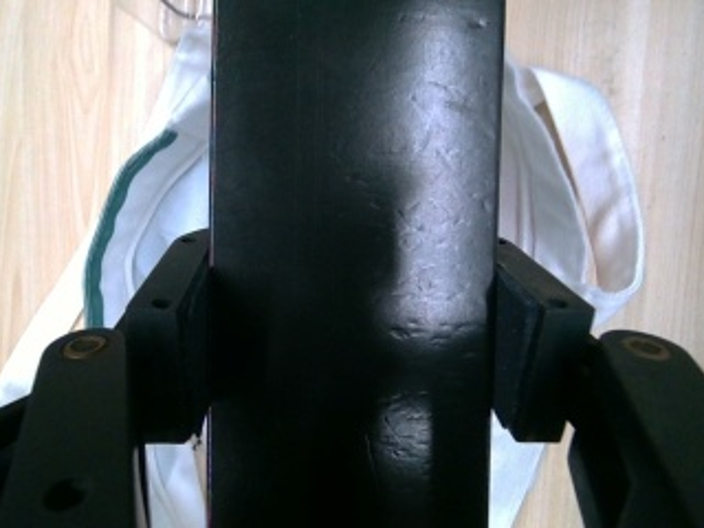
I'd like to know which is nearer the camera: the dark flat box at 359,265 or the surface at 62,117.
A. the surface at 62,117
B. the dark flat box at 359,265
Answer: B
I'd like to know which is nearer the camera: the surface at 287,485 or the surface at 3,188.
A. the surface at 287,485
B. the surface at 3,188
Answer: A
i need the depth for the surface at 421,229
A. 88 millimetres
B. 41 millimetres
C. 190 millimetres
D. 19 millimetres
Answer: A
